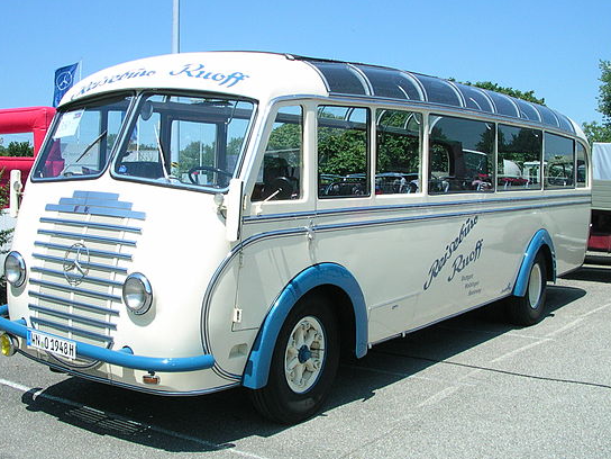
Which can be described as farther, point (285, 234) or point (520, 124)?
point (520, 124)

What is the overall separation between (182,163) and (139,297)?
108cm

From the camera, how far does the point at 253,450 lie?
463 cm

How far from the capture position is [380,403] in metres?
5.69

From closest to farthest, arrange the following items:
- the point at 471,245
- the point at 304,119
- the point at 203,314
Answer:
the point at 203,314
the point at 304,119
the point at 471,245

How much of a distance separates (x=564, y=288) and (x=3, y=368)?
9018mm

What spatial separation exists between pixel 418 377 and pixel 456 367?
0.58 m

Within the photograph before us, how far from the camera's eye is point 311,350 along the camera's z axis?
5257 millimetres

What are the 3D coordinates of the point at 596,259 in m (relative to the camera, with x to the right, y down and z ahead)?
(5.36, 0.55, 13.04)

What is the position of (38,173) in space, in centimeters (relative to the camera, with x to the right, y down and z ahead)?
(-208, -43, 546)

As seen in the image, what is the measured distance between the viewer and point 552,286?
39.9ft

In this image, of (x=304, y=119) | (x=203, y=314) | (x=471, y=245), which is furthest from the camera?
(x=471, y=245)

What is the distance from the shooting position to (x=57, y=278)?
478 centimetres

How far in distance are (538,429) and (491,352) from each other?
2394mm

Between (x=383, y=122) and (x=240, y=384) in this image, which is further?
(x=383, y=122)

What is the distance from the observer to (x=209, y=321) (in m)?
4.34

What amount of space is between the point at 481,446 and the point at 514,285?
4032 millimetres

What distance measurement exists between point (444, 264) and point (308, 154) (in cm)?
232

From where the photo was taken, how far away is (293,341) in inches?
199

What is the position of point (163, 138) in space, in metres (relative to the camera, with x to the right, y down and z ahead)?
(-1.02, -0.65, 5.02)

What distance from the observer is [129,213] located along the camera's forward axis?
453 centimetres

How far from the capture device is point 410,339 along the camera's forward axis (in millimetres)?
8116

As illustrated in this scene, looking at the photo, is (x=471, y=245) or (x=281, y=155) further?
(x=471, y=245)
